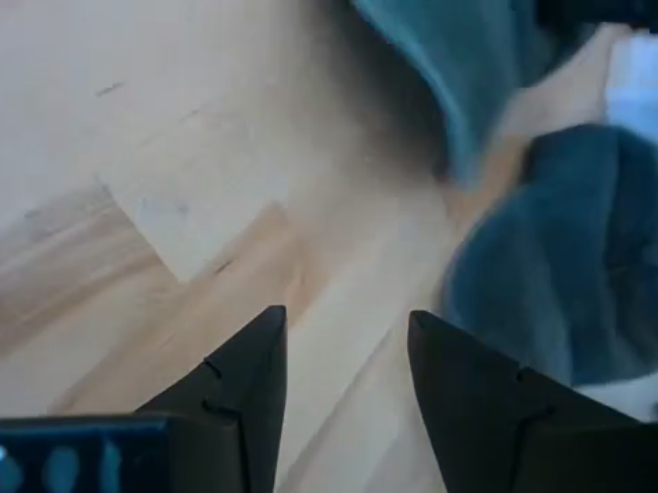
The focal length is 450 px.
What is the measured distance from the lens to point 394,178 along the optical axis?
0.703 ft

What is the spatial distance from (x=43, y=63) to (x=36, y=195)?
0.035 m

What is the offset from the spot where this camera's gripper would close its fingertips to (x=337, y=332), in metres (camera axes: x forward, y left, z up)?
(0.080, 0.003, -0.016)

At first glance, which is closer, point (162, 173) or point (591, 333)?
point (162, 173)

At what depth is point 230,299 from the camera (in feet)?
0.507

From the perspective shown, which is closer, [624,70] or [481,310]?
[481,310]

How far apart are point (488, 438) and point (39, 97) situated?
132 millimetres

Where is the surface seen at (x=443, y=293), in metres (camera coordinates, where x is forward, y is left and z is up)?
(0.243, -0.062, -0.026)

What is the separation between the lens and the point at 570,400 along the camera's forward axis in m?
0.066

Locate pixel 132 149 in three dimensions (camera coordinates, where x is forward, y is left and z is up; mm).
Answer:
(131, 59, 29)

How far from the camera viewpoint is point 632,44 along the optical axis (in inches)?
16.43

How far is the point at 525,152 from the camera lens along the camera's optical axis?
0.306m

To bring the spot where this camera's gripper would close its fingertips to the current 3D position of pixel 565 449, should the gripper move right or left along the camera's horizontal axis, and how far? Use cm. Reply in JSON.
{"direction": "right", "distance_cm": 2.2}

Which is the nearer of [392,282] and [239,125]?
[239,125]

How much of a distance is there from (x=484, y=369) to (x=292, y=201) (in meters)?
0.112

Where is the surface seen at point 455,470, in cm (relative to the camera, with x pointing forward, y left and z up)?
(8.1, -2.3, -4.1)

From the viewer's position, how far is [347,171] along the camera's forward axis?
19.3 cm

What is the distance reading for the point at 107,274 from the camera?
12.7cm

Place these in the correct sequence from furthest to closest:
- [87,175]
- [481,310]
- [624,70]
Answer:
[624,70], [481,310], [87,175]

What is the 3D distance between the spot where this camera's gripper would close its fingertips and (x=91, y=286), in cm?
7.6

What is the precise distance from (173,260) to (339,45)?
0.380ft

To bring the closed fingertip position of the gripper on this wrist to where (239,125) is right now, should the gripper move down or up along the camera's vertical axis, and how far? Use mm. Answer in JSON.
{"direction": "up", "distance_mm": 63}

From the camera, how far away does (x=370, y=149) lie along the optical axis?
0.665 feet

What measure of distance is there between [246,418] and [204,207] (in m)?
0.099

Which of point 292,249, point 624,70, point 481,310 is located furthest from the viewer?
point 624,70

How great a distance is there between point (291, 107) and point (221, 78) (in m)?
0.030

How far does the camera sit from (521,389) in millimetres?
68
